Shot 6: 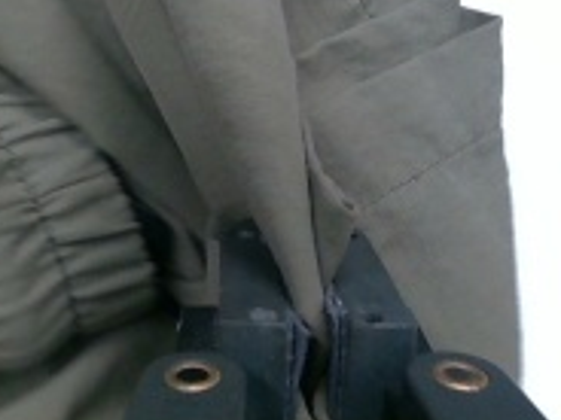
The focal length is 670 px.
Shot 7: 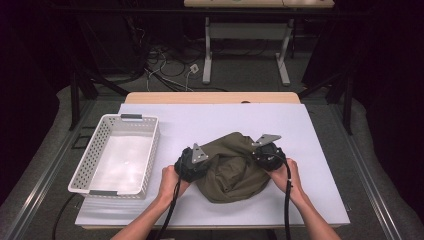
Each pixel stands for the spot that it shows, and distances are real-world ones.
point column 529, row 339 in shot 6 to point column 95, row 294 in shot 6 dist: 117mm
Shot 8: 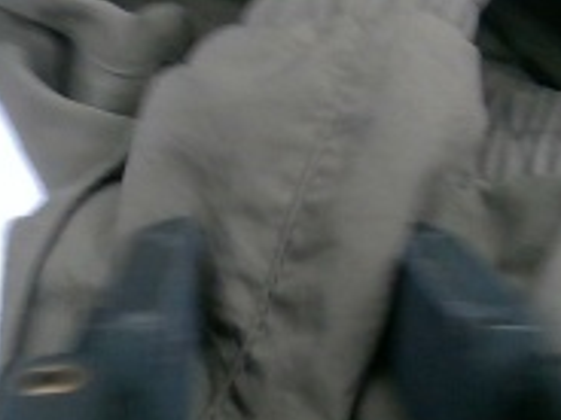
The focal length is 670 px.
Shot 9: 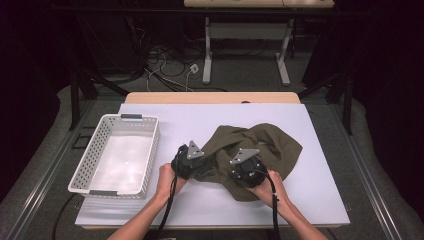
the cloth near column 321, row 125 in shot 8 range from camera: 95mm
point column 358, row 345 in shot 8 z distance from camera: 89mm
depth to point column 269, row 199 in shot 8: 95mm
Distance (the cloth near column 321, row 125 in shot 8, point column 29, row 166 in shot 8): 99mm
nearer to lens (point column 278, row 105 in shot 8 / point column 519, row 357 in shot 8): point column 519, row 357 in shot 8
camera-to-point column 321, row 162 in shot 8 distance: 95mm
